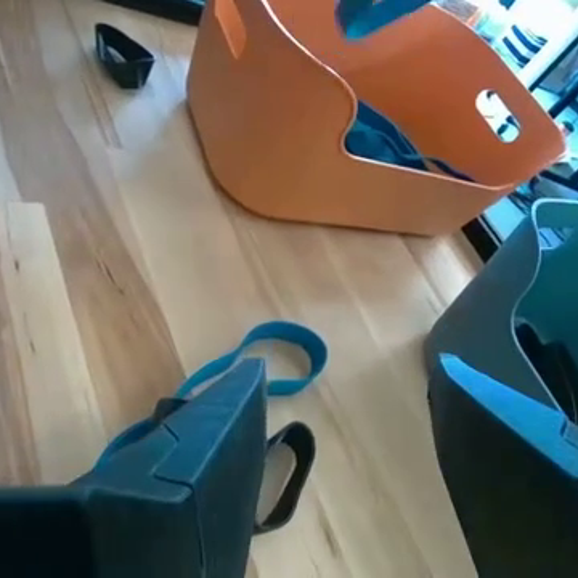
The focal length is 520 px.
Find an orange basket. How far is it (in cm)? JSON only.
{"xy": [280, 74], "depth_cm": 27.1}
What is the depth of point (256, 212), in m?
0.349
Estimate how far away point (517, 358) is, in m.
0.278
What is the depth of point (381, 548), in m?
0.251
